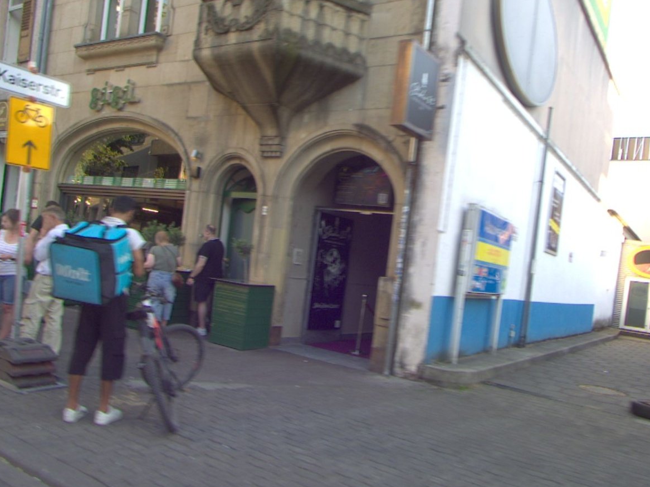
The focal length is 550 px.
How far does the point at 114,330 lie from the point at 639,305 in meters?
22.2

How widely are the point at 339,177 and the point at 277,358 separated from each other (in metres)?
3.14

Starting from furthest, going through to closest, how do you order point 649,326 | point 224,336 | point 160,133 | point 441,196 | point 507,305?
point 649,326
point 160,133
point 507,305
point 224,336
point 441,196

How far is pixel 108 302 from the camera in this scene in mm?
4325

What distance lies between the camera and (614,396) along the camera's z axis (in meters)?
7.41

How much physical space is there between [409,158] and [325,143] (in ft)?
5.22

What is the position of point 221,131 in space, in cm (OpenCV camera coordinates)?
(-178, -187, 990)

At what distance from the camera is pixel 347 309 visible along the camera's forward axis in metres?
10.7

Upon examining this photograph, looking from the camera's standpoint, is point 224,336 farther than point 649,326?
No

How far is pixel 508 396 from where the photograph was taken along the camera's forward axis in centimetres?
684

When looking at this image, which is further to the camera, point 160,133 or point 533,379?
point 160,133

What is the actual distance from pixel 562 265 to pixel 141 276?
37.2ft

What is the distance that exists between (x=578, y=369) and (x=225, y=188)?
285 inches

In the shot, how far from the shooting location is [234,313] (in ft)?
27.8

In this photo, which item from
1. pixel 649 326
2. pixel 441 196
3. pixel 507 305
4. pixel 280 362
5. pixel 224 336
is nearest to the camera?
pixel 441 196

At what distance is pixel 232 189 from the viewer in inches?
404

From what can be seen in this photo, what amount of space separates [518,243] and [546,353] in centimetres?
219

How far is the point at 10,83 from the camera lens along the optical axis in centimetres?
554

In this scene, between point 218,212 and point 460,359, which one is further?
point 218,212

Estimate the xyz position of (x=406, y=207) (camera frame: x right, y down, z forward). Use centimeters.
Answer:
(113, -47, 758)

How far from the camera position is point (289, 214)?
9.10 m

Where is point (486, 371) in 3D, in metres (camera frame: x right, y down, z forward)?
(2.28, 1.74, 7.49)

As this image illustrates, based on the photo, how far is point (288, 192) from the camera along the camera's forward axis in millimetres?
9101
